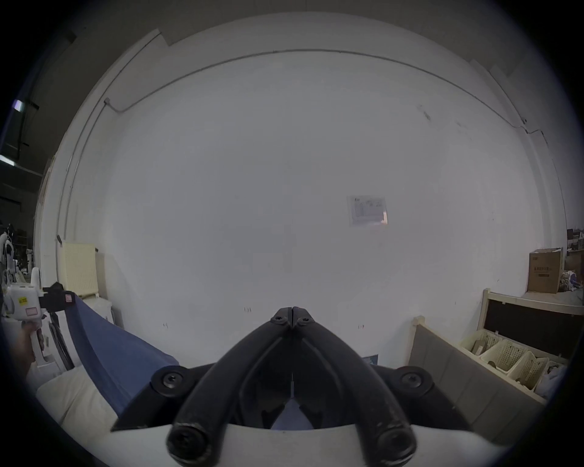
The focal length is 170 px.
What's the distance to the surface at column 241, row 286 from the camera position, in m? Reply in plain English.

The distance between the lens and the surface at column 241, row 286 is 0.835 metres.

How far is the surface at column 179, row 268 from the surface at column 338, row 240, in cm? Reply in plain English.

Going straight from the surface at column 179, row 268 to the surface at column 338, row 240 covers 89.7 centimetres.

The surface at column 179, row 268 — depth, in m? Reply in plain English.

In this image, the depth of the surface at column 179, row 268 is roughly 0.857 metres.

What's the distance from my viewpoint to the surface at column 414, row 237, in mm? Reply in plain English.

From the lens, the surface at column 414, row 237 is about 813 millimetres away.

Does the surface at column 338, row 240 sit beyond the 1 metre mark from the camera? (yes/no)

no

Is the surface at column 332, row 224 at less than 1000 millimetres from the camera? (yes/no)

yes

